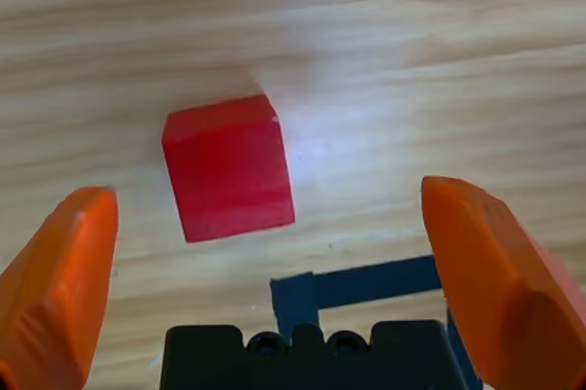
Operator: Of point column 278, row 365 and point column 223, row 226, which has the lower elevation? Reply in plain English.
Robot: It's point column 223, row 226.
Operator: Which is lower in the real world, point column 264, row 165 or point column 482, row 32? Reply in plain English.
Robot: Point column 482, row 32 is lower.
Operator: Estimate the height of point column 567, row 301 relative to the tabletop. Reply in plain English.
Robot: It's 14.0 cm up.
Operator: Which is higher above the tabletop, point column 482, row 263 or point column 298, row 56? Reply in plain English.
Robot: Point column 482, row 263 is higher.
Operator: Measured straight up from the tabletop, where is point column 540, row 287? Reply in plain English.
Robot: It's 13.6 cm up.
